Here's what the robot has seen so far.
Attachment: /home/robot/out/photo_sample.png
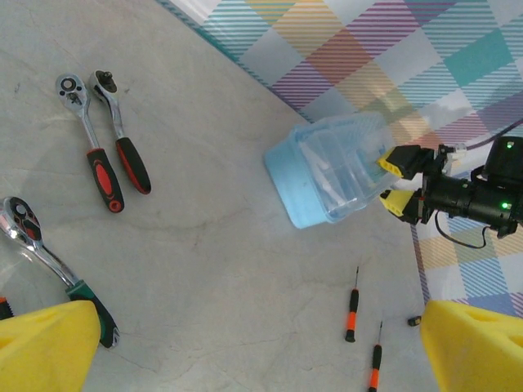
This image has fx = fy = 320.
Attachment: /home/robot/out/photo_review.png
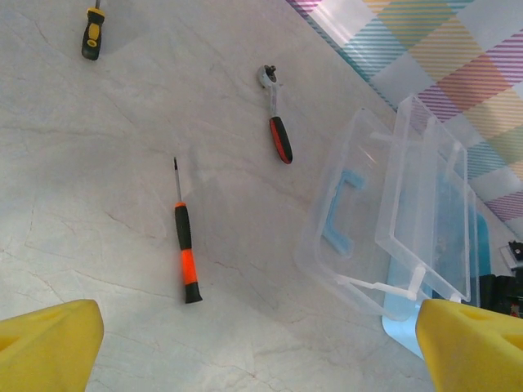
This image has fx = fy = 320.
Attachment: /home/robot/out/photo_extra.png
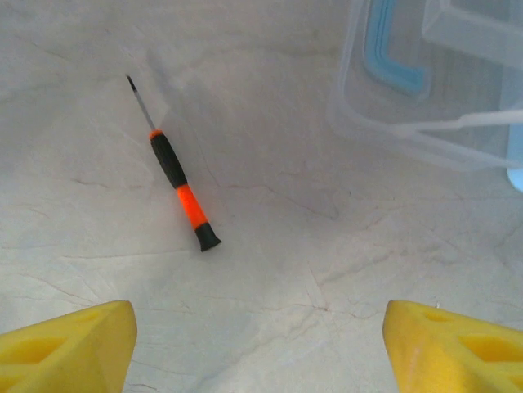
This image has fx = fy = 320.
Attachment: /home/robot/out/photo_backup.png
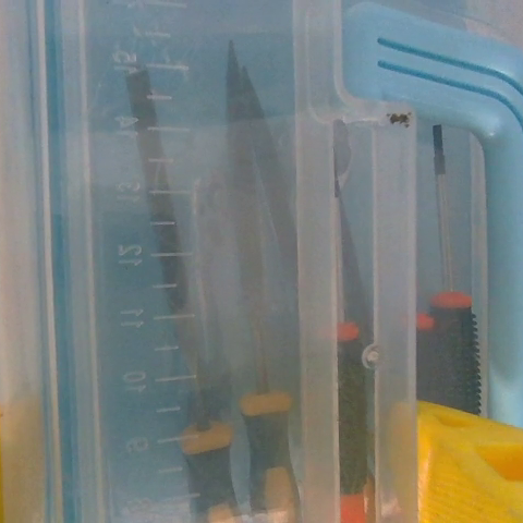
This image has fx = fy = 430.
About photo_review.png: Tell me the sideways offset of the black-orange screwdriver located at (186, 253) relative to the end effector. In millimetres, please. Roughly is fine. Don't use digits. sixty-six millimetres to the left
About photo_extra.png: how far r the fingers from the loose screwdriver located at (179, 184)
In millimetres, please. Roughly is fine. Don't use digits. one hundred fifty-four millimetres
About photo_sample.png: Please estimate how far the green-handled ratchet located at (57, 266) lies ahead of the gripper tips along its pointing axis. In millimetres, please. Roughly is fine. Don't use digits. one hundred fifty-four millimetres
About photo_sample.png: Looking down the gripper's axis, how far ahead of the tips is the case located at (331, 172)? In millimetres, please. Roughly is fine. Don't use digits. three hundred seventy-five millimetres
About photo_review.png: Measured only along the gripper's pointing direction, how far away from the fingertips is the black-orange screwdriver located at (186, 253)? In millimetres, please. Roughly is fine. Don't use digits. one hundred seventy-eight millimetres
